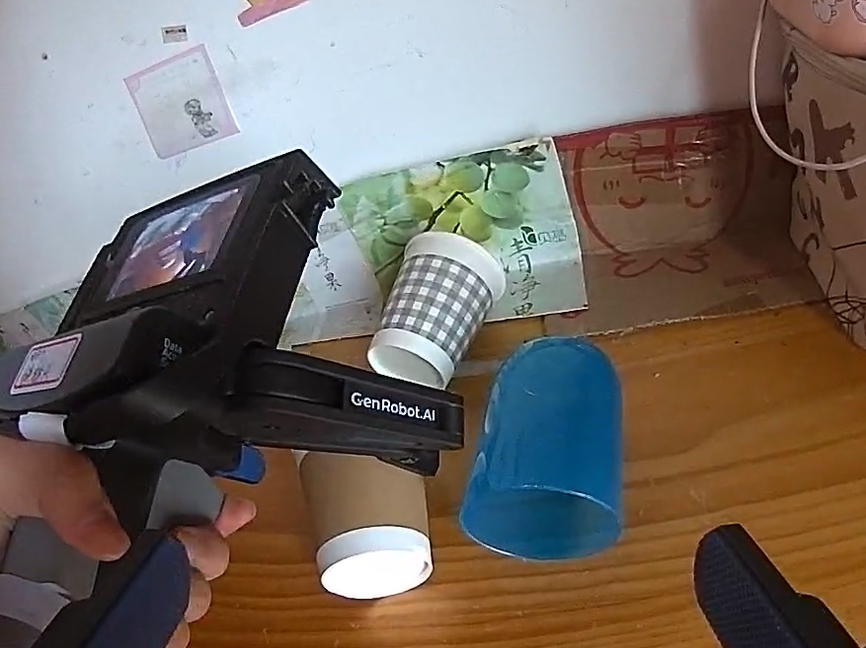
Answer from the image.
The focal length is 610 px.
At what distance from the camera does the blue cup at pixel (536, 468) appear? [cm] 25
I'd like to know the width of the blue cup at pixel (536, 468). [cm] 7
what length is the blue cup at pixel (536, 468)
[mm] 110
